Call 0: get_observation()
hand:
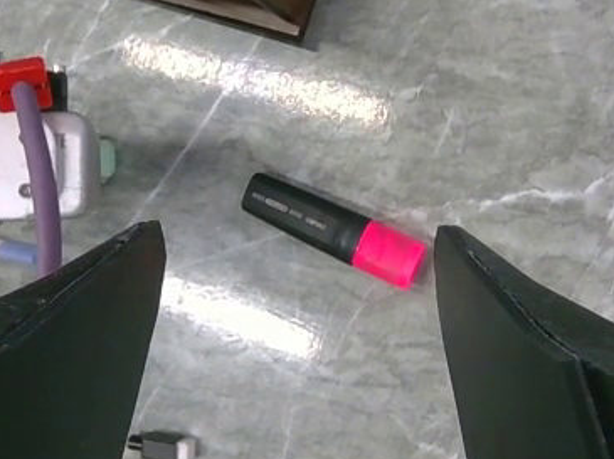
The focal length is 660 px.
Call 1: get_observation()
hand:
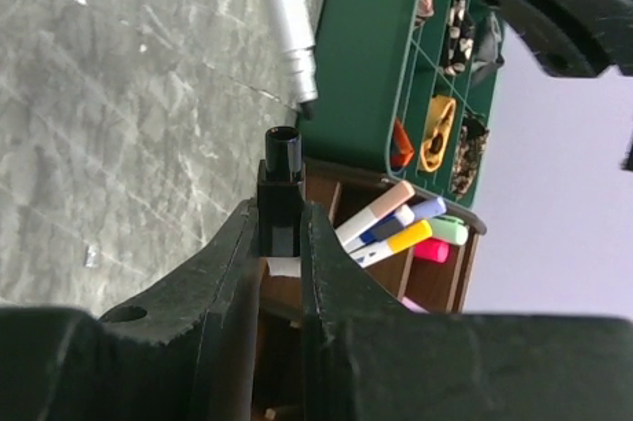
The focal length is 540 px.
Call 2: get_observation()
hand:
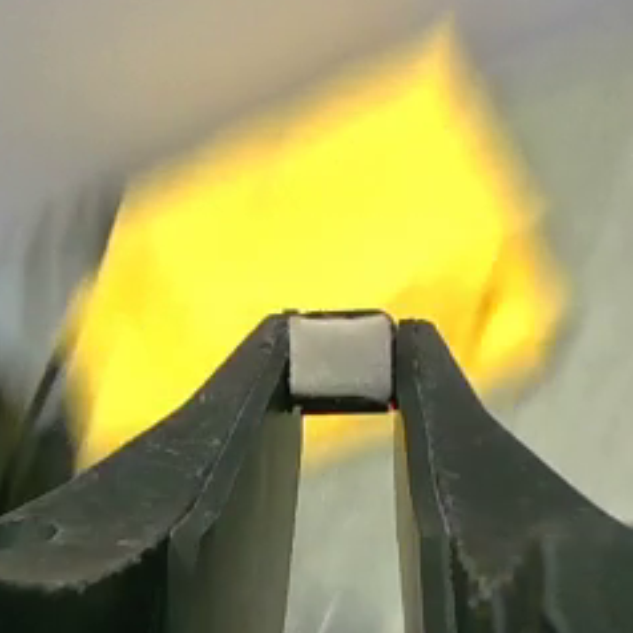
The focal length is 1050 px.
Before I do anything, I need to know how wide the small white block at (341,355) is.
0.5 inches.
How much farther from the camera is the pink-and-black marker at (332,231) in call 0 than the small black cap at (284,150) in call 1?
8.8 inches.
